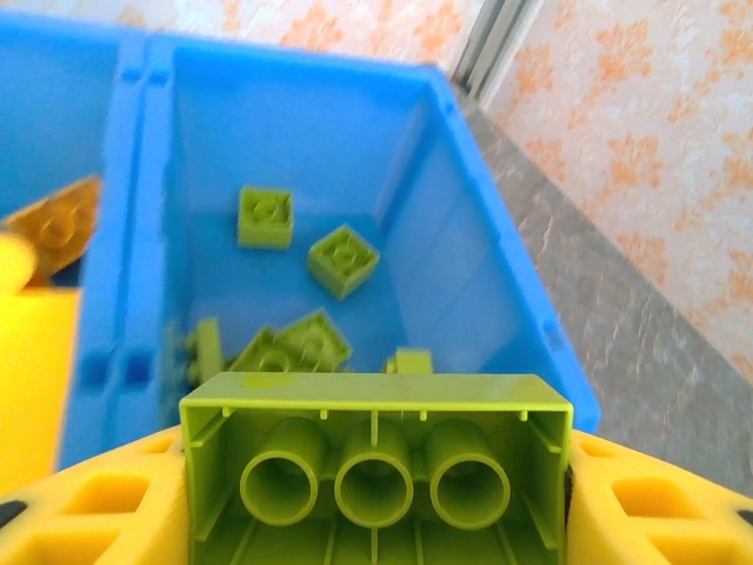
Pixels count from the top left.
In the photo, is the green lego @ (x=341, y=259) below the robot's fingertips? no
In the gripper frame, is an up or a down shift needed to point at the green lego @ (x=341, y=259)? down
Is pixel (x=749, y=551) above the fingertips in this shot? no
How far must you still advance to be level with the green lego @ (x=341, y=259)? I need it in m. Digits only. 0.196
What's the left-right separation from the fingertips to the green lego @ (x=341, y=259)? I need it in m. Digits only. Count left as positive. 0.022
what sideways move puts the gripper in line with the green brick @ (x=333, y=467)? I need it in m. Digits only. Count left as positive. 0.008
